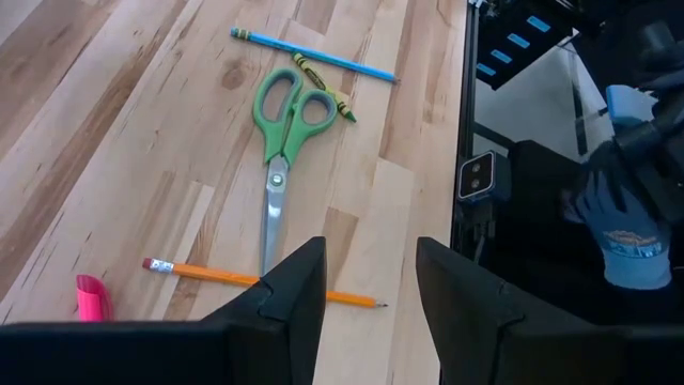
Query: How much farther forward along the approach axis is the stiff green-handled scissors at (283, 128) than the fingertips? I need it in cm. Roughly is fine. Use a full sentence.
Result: Along the gripper's pointing direction, the stiff green-handled scissors at (283, 128) lies ahead of the fingertips by 22 cm.
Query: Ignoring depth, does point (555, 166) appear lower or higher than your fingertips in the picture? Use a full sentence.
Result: Point (555, 166) is higher in the picture.
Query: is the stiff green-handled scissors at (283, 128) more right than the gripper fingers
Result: No
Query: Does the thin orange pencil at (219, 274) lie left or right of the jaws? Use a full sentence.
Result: Horizontally, the thin orange pencil at (219, 274) is offset from the gripper to the left.
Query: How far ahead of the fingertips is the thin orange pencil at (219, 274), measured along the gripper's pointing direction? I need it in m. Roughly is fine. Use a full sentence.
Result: For the fingertips to be even with the thin orange pencil at (219, 274), the arm must advance 0.12 m.
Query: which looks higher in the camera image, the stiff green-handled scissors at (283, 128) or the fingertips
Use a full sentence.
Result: The stiff green-handled scissors at (283, 128) is higher in the camera image.
